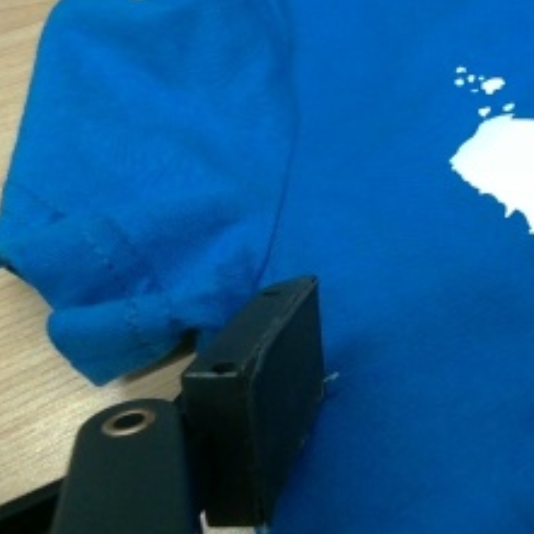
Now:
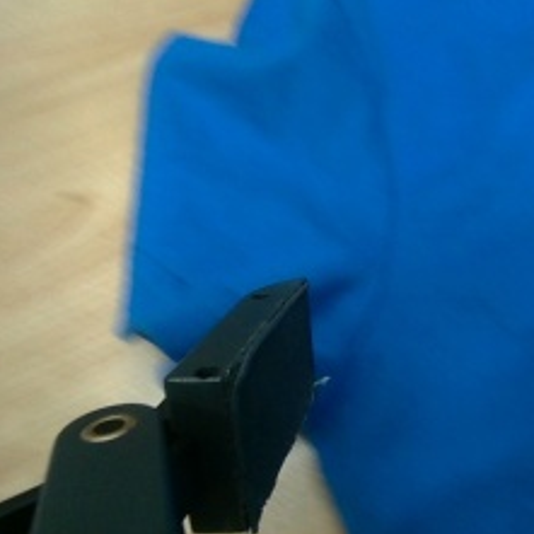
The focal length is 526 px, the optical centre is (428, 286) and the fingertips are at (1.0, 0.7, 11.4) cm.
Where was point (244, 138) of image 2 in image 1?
[142, 84]
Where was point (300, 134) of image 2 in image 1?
[201, 80]
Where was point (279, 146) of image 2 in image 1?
[178, 92]
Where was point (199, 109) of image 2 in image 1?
[96, 58]
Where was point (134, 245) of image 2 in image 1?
[7, 179]
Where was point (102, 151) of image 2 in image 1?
out of view
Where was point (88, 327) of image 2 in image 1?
out of view
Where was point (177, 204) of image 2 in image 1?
[61, 143]
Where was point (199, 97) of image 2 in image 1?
[97, 47]
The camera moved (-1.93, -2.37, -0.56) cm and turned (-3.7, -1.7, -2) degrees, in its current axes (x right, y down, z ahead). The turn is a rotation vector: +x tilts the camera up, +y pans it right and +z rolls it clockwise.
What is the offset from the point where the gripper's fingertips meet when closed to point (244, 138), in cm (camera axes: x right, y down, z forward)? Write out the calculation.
Match in image 1: (142, 84)
Lens distortion: small
With the camera's turn undone = (142, 84) rotated by (3.7, 1.7, 2) degrees = (162, 38)
Shift in y = 38 - 138 = -100 px
Pixels from centre = 38 - 286 = -248 px
Depth = (focal length · move down - pixels from centre · move ahead) / shift = (526 · (-2.37) - (-248) · (-0.56)) / (-100) = (-1246.62 - 138.88) / (-100) = -1385.5 / (-100) = 13.9 cm
Right of the camera = (x - centre x) · depth / focal length = (244 - 428) · 13.9 / 526 = -4.9 cm
Down from the camera = (y - centre y) · depth / focal length = (138 - 286) · 13.9 / 526 = -3.9 cm
Offset = (right, down, depth) - fingertips = (-4.9, -3.9, 13.9) - (1.0, 0.7, 11.4) = (-5.9, -4.6, 2.5) cm
Between the fingers? no
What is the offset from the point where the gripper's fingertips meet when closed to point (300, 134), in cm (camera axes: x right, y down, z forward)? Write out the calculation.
Match in image 1: (201, 80)
Lens distortion: small
With the camera's turn undone = (201, 80) rotated by (3.7, 1.7, 2) degrees = (221, 35)
Shift in y = 35 - 134 = -99 px
Pixels from centre = 35 - 286 = -251 px
Depth = (focal length · move down - pixels from centre · move ahead) / shift = (526 · (-2.37) - (-251) · (-0.56)) / (-99) = (-1246.62 - 140.56) / (-99) = -1387.18 / (-99) = 14.0 cm
Right of the camera = (x - centre x) · depth / focal length = (300 - 428) · 14.0 / 526 = -3.4 cm
Down from the camera = (y - centre y) · depth / focal length = (134 - 286) · 14.0 / 526 = -4.0 cm
Offset = (right, down, depth) - fingertips = (-3.4, -4.0, 14.0) - (1.0, 0.7, 11.4) = (-4.4, -4.7, 2.6) cm
Between the fingers? no
